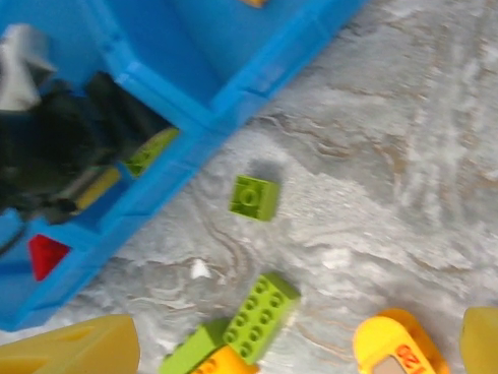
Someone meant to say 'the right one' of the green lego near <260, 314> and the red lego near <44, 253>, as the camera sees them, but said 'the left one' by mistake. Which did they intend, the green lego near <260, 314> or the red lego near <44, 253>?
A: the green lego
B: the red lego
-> A
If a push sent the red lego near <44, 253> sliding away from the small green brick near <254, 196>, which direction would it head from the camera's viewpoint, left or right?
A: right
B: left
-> B
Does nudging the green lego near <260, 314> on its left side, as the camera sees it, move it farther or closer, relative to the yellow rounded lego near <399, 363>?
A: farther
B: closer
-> B
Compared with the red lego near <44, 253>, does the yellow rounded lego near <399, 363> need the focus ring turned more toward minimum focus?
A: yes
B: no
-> A
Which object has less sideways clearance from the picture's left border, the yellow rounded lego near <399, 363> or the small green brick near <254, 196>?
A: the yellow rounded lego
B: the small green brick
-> B
